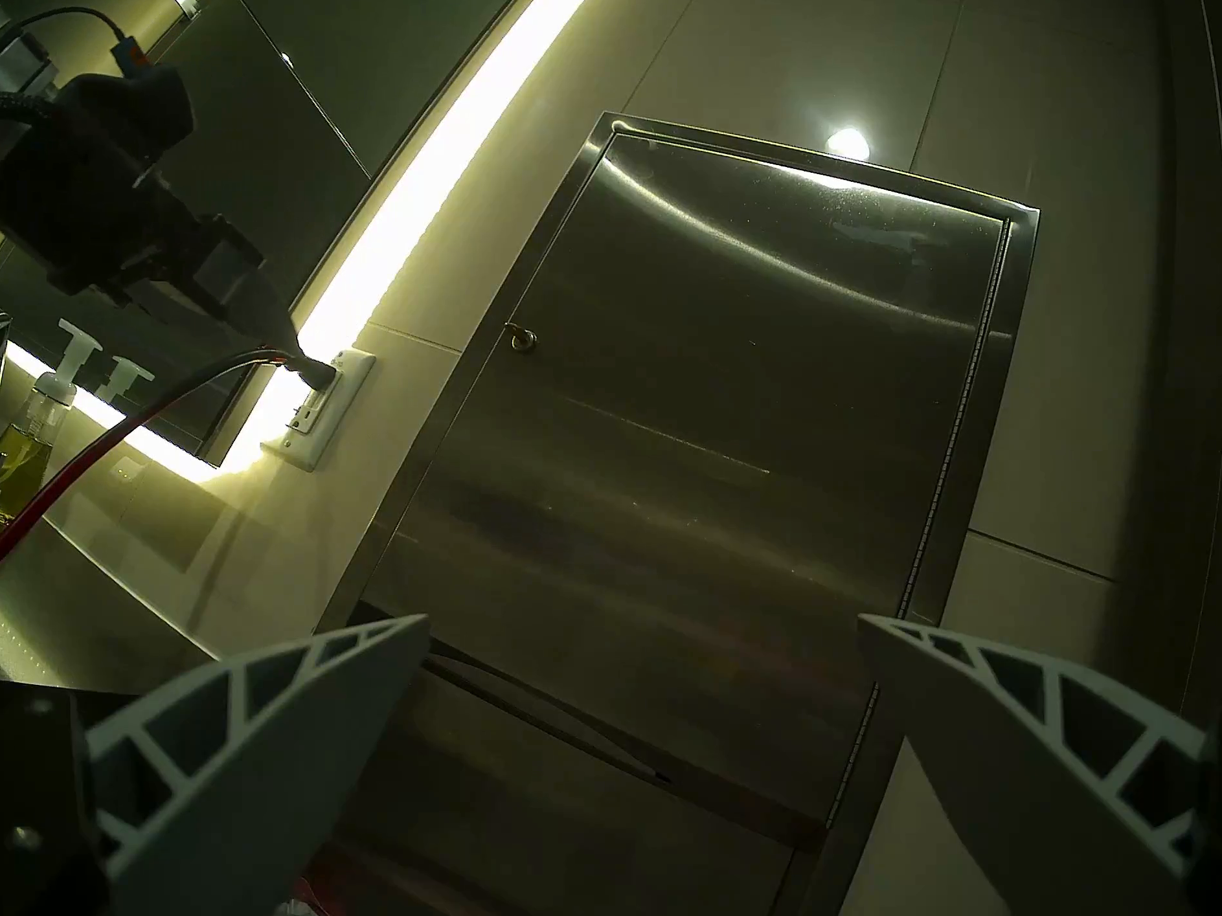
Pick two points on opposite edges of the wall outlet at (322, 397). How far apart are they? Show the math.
True size ≈ 11.9 cm
Endpoints: (286, 460), (350, 349)
Size in the image = √((350 − 286)² + (460 − 349)²) = 128 px
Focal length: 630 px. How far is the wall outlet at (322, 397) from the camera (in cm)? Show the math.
Distance from the camera = focal length × true size / size in the image = 630 × 11.9 / 128 = 58.6 cm
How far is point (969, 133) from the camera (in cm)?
56.7
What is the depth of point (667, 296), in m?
0.55
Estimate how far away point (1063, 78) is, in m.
0.57
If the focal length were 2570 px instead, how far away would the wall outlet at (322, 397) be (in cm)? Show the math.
Distance from the camera = focal length × true size / size in the image = 2570 × 11.9 / 128 = 238.9 cm
